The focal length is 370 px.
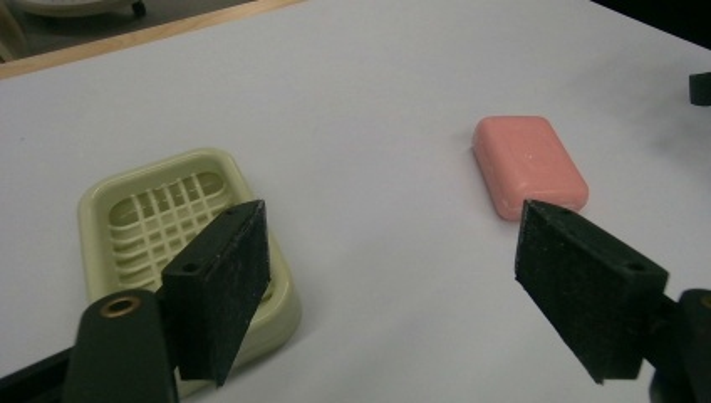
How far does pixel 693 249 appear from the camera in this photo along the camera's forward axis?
0.744 feet

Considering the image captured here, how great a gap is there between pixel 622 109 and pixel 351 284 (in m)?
0.287

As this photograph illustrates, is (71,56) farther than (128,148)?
Yes

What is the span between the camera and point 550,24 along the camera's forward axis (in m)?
0.405

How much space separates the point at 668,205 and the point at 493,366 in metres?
0.179

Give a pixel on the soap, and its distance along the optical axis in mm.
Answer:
(529,167), 227 mm

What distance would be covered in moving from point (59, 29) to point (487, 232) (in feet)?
6.370

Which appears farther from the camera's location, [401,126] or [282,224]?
[401,126]

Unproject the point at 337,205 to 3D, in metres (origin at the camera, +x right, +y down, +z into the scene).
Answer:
(-0.012, 0.003, 0.238)

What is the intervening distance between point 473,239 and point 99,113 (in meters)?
0.296

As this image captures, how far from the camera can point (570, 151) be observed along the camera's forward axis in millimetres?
278

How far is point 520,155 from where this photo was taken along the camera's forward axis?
23.3 centimetres

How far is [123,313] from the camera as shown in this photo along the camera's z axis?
0.063 metres

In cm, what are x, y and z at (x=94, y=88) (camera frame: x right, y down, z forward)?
(-22.0, -9.6, 30.4)

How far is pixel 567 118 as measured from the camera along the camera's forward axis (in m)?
0.303

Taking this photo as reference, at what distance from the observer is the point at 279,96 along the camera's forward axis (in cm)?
30.6

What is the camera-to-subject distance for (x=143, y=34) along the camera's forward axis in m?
0.388

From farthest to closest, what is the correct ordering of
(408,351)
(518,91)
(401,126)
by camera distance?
1. (518,91)
2. (401,126)
3. (408,351)
